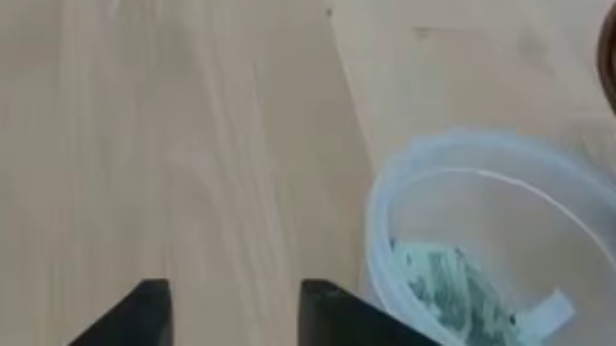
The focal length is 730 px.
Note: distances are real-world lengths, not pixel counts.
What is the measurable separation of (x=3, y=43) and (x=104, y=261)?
0.13m

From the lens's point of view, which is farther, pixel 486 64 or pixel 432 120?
pixel 486 64

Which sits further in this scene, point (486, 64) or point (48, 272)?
point (486, 64)

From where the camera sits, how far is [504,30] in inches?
16.77

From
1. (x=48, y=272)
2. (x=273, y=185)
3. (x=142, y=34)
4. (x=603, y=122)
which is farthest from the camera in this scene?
(x=603, y=122)

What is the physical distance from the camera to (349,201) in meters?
0.32

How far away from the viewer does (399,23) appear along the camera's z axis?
40.7 cm

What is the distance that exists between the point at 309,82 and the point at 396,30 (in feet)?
0.23

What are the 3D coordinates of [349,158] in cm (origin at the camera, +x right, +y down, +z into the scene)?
(1.7, -0.6, 33.1)

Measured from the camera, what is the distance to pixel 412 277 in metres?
0.28

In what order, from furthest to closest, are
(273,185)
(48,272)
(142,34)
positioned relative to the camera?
1. (142,34)
2. (273,185)
3. (48,272)

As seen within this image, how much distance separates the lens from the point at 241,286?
273mm

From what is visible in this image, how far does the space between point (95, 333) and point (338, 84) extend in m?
0.29

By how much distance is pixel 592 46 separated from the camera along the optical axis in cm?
43.6

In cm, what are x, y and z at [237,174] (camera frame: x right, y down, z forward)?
(-3.1, 0.1, 30.8)

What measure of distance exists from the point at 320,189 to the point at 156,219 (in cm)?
7.3

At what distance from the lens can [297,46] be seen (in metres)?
0.37

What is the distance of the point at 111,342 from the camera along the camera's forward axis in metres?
0.08

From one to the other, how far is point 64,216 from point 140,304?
0.632 feet

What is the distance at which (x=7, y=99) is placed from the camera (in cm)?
30.0

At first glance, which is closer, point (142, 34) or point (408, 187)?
point (408, 187)

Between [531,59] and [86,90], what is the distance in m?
0.24

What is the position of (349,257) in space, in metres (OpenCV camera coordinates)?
(0.015, 0.034, 0.297)
